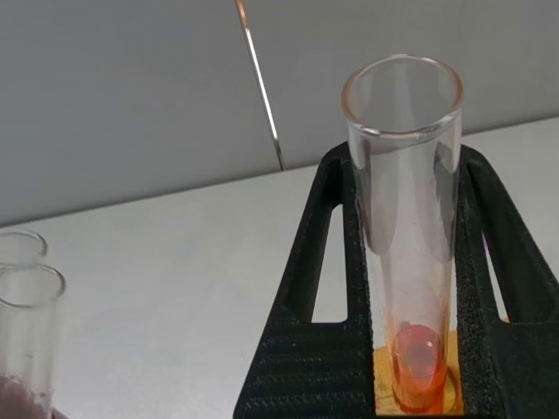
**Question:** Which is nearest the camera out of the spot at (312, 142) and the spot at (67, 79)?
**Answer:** the spot at (67, 79)

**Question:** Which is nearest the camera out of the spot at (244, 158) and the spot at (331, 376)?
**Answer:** the spot at (331, 376)

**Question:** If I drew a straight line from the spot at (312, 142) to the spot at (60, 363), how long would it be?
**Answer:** approx. 0.207 metres

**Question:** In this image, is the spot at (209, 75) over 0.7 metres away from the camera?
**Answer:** no

